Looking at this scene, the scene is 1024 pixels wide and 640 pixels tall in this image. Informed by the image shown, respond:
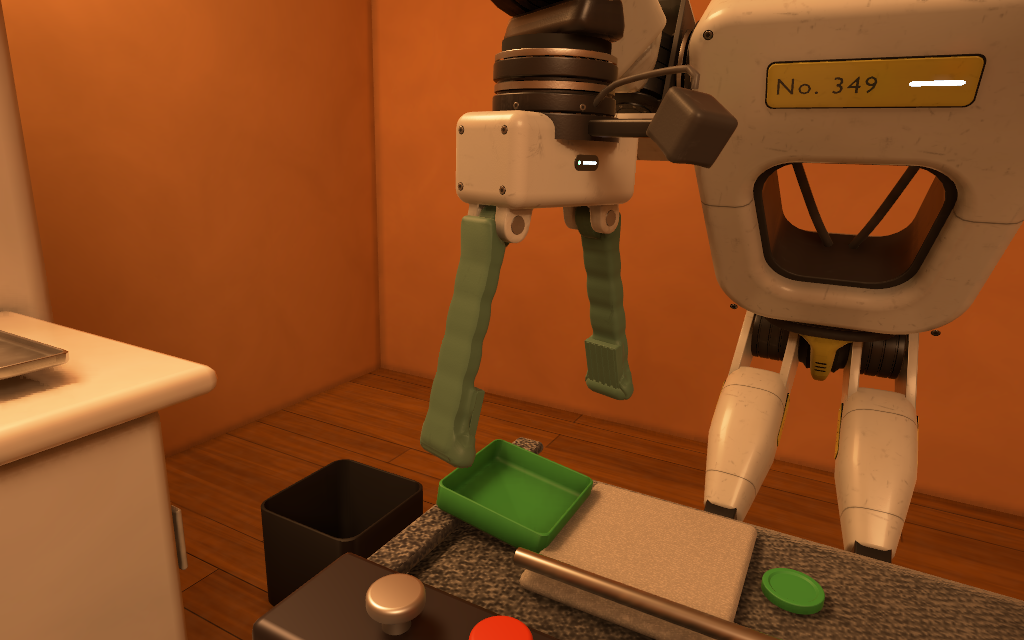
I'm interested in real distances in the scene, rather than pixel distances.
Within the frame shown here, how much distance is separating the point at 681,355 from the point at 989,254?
67.47 inches

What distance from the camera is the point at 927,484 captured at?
2.16 metres

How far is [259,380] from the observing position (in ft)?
8.46

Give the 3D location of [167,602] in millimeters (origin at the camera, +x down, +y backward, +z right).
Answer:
(393, -863, -480)

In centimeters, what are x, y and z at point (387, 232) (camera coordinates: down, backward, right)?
(-43.2, -305.9, -61.4)

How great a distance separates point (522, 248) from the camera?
107.06 inches

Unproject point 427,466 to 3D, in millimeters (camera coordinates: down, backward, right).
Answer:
(533, -2253, -307)

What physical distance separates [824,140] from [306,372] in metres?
2.47

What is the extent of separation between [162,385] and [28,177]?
60.4cm

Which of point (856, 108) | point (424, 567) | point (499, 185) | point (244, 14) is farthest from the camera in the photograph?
point (244, 14)

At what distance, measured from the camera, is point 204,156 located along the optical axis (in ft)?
7.26

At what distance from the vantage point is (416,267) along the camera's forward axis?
301.9 cm

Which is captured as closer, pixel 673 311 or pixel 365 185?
pixel 673 311

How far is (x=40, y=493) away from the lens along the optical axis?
69.9cm

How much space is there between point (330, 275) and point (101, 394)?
2.18 metres

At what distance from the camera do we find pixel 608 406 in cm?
268.2

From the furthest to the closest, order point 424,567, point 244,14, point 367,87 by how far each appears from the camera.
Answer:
1. point 367,87
2. point 244,14
3. point 424,567

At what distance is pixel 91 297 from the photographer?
194.7 cm

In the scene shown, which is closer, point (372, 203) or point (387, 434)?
point (387, 434)

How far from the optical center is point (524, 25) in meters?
0.32

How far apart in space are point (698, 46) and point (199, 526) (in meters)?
1.86

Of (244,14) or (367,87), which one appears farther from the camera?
(367,87)

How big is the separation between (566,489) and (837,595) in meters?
0.28
